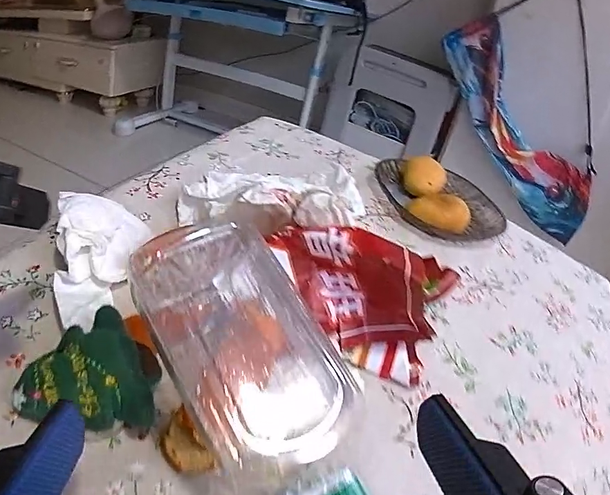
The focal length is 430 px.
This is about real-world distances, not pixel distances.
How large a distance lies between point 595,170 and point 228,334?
1215 mm

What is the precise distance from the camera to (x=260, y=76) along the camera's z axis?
1337 mm

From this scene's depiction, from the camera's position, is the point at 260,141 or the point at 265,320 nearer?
the point at 265,320

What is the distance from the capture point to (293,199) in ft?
0.84

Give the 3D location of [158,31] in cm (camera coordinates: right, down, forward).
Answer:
(-55.4, -88.5, 147.9)

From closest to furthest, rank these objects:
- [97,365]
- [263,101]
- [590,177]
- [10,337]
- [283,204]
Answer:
1. [97,365]
2. [10,337]
3. [283,204]
4. [590,177]
5. [263,101]

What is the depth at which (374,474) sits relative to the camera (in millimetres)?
184

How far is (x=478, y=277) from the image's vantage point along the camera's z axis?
0.35 meters

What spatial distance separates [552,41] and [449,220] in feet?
3.03

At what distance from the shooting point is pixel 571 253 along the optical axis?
1.13 metres

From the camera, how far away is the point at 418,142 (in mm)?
1213

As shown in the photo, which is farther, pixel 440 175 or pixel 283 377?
pixel 440 175

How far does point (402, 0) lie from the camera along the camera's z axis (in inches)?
47.88

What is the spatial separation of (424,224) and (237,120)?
4.551 feet

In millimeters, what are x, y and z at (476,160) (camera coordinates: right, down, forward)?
(499, -256, 1144)

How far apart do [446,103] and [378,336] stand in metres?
1.07

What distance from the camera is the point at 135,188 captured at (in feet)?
1.07

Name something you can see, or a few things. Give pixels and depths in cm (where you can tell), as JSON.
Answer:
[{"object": "red snack wrapper", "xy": [355, 294], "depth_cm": 23.9}, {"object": "green wrapper", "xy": [86, 376], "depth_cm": 15.6}, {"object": "clear plastic bottle", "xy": [243, 348]}]
